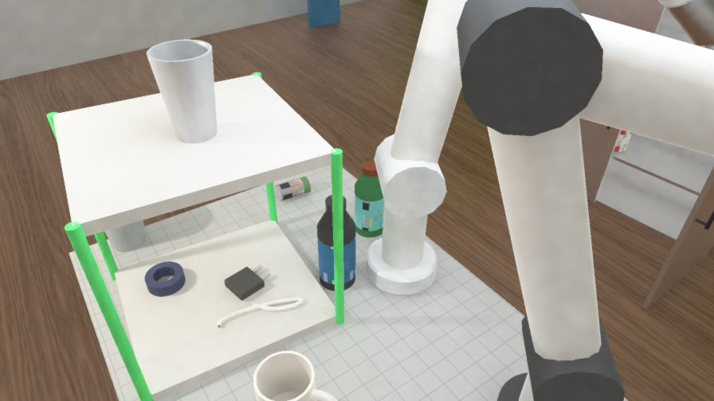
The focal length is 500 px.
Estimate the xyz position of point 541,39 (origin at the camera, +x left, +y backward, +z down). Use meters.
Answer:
(-0.108, -0.294, -0.094)

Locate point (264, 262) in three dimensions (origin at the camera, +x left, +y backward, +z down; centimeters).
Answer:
(14.8, -80.8, 10.1)

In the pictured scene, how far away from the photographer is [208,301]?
2.435 ft

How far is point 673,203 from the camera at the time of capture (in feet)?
6.45

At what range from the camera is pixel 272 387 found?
2.025ft

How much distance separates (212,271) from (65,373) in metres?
0.86

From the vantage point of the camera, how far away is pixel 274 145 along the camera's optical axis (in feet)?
1.88

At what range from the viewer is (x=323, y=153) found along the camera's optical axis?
55.9cm

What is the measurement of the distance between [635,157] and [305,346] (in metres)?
1.63

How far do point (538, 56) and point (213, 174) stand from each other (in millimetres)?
346

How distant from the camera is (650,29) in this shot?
158.5 centimetres

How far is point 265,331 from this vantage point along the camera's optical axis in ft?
2.29

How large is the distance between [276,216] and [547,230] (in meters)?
0.58

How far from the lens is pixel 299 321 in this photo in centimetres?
71.3

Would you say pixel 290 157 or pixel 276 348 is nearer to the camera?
pixel 290 157

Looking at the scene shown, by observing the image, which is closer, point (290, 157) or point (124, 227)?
point (290, 157)

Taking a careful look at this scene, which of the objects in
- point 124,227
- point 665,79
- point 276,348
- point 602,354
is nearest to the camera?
point 665,79

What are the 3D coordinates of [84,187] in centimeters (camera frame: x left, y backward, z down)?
(27.3, -50.3, -1.3)

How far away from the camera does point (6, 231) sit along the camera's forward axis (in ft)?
5.96

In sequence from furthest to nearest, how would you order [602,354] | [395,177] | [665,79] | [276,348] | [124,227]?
[124,227]
[276,348]
[395,177]
[602,354]
[665,79]

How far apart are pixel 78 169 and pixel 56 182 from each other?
1811 mm

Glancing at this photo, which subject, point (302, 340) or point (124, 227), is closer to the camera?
point (302, 340)

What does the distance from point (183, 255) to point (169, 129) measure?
288mm
